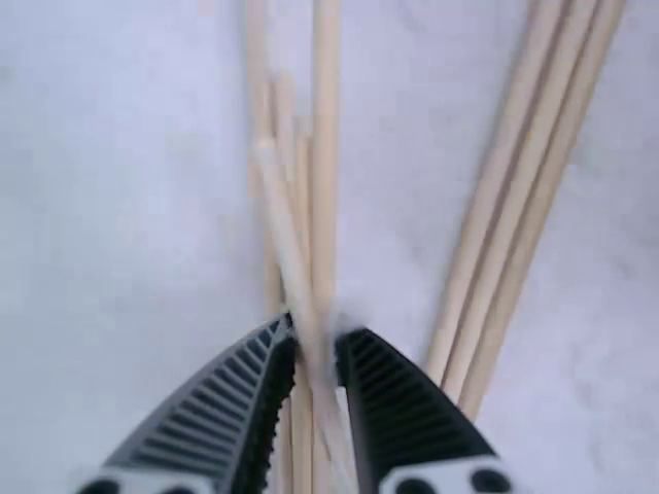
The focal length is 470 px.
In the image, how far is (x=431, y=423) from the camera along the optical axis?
0.304ft

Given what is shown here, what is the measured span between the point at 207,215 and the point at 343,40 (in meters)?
0.067

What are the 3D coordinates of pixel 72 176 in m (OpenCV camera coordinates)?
(-0.078, -0.021, 0.147)

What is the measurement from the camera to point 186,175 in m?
0.145

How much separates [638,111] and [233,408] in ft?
0.418

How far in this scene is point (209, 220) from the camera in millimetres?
150

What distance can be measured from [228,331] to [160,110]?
7.6 centimetres

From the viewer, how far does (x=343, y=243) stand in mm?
145

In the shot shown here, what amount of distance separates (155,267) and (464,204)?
10.2 centimetres

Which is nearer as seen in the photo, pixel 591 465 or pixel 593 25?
pixel 593 25

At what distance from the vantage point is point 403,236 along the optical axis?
0.476 feet

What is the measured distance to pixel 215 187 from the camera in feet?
0.480

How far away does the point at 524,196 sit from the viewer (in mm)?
133

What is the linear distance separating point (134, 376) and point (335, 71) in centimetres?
12.8

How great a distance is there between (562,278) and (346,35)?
9.5 cm

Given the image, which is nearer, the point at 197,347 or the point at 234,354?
the point at 234,354

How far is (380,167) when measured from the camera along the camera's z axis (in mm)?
138

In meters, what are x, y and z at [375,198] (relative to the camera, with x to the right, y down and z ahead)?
(0.016, -0.013, 0.141)

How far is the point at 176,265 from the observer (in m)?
0.156

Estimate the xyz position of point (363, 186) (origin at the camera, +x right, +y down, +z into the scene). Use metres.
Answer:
(0.013, -0.017, 0.140)
